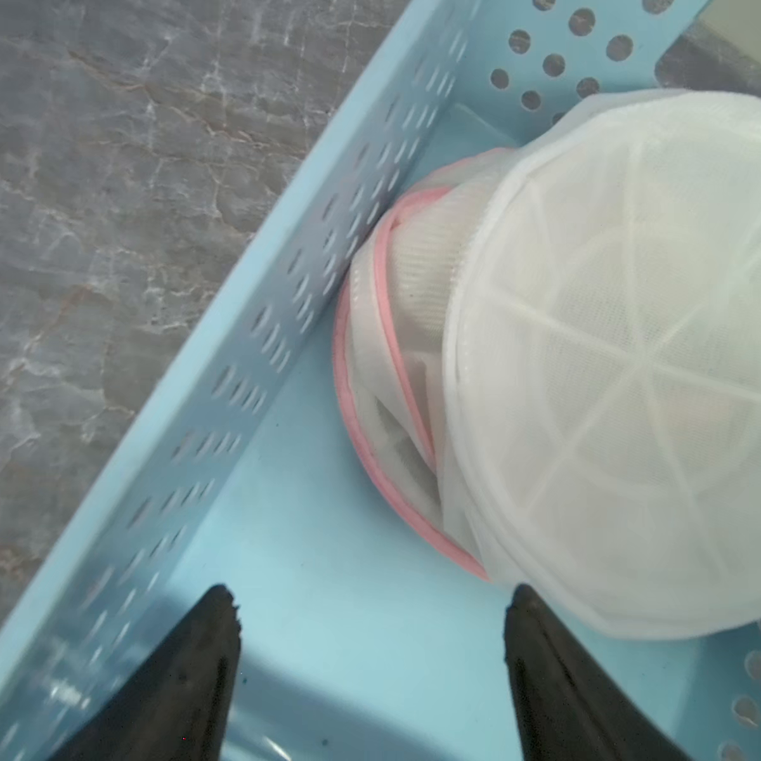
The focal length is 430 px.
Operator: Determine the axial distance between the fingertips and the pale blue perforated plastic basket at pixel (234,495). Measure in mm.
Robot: ~54 millimetres
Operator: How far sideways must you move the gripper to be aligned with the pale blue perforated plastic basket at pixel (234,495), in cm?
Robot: Left by 4.8 centimetres
